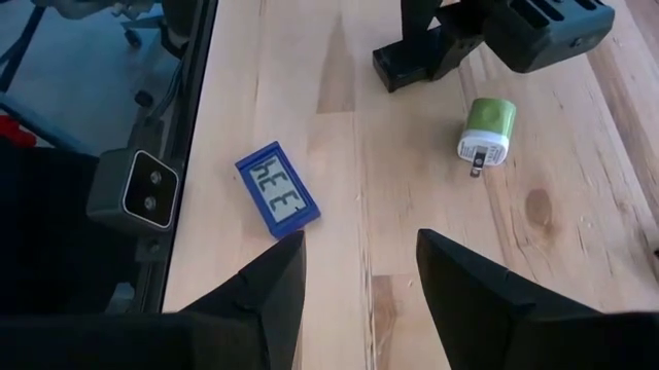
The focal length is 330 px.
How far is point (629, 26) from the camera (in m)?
0.266
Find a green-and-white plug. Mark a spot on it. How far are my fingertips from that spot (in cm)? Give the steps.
Where the fingertips would meet: pixel (368, 241), depth ≈ 10.9 cm
Green-and-white plug: pixel (485, 131), depth ≈ 21.0 cm
Ahead = object depth − fingertip depth = 21.0 − 10.9 = 10.1 cm
Right of the fingertips ≈ 8.4 cm
Down from the fingertips ≈ -5.3 cm
Total distance = √(ahead² + right² + down²) = √(10.1² + 8.4² + (-5.3)²) = 14.2 cm
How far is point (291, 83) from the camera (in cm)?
28.2
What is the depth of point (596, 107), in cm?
24.1
